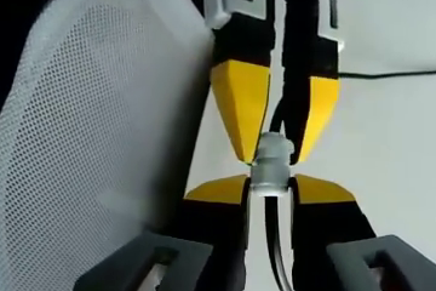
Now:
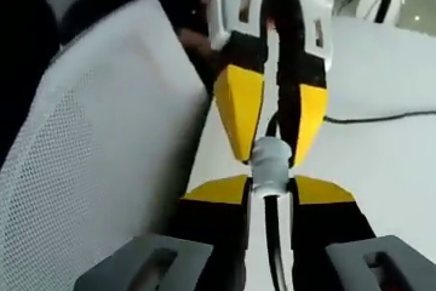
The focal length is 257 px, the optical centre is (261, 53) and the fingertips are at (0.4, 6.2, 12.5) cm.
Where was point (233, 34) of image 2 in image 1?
[234, 16]
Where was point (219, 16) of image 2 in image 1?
out of view
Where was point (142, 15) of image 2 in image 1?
out of view
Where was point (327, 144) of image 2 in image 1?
[348, 104]
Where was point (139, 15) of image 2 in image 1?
out of view
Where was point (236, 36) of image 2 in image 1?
[238, 18]
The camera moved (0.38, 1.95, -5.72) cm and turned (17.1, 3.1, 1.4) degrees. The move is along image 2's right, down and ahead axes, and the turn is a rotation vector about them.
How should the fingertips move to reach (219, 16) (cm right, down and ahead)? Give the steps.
Match in image 1: out of view, so can't triangulate
Depth: about 14.5 cm
Right of the camera = (x - centre x) * depth / focal length = (219 - 261) * 14.5 / 257 = -2.4 cm
Down from the camera = (y - centre y) * depth / focal length = (16 - 53) * 14.5 / 257 = -2.1 cm
Offset = (right, down, depth) - fingertips = (-2.4, -2.1, 14.5) - (0.4, 6.2, 12.5) = (-2.8, -8.3, 2.0) cm
Is that point where the fingertips would close? no
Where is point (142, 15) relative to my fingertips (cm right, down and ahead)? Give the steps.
Match in image 1: out of view, so can't triangulate
Depth: about 29.6 cm
Right of the camera: about -14.9 cm
Down from the camera: about -4.8 cm
Offset = (right, down, depth) - fingertips = (-14.9, -4.8, 29.6) - (0.4, 6.2, 12.5) = (-15.3, -11.0, 17.1) cm
Is that point where the fingertips would close? no
